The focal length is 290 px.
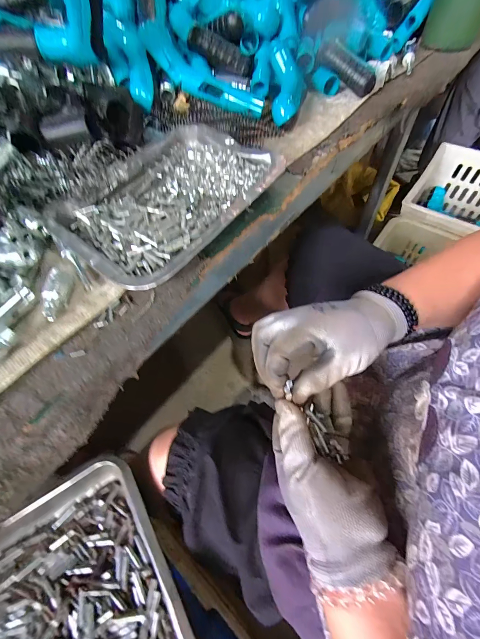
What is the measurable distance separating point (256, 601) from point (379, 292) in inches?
12.84

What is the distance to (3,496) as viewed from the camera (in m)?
0.227

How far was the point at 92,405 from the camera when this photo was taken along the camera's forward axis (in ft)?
0.863

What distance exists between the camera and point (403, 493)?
9.94 inches

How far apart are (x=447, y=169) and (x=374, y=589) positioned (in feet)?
3.754

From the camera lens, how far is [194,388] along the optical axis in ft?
2.632

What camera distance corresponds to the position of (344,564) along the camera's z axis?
203mm

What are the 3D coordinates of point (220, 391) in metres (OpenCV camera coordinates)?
(-0.055, 0.204, 0.815)

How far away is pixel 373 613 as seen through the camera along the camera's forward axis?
19.8cm

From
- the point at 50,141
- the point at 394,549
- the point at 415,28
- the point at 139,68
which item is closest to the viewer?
the point at 394,549

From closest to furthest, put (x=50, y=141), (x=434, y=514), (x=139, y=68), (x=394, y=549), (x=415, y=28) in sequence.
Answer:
(x=434, y=514) < (x=394, y=549) < (x=50, y=141) < (x=139, y=68) < (x=415, y=28)

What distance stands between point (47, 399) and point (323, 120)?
0.515 meters

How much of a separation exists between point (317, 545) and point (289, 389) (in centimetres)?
11.4

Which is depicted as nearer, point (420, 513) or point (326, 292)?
point (420, 513)

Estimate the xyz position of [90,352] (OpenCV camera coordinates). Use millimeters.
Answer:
(-138, 30, 263)

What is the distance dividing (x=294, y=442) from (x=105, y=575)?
0.259 meters

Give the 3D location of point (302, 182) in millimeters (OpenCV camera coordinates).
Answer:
(82, -182, 380)

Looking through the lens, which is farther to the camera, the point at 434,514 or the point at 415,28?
the point at 415,28

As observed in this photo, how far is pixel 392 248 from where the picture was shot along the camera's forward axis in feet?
2.695

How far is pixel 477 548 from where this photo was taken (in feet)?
0.458

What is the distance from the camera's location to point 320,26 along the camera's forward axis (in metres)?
0.496

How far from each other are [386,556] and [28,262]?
1.326 ft

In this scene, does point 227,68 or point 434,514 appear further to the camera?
point 227,68
